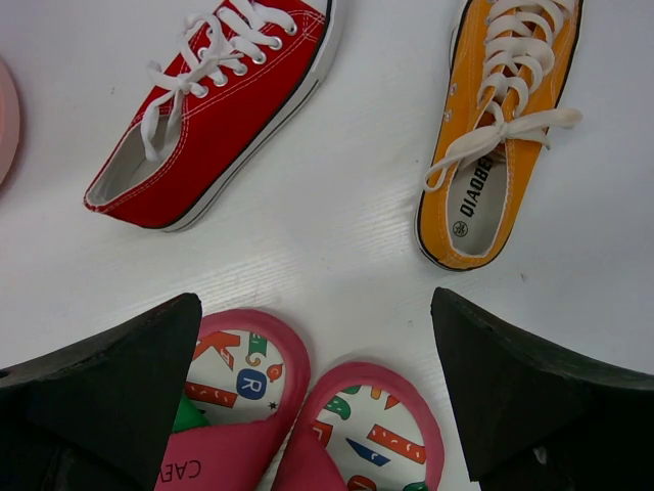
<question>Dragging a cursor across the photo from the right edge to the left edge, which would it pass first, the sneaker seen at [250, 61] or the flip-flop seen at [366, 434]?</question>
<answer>the flip-flop</answer>
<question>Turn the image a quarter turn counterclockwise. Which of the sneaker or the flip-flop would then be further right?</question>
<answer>the flip-flop</answer>
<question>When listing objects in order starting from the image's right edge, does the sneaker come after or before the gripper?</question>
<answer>after</answer>
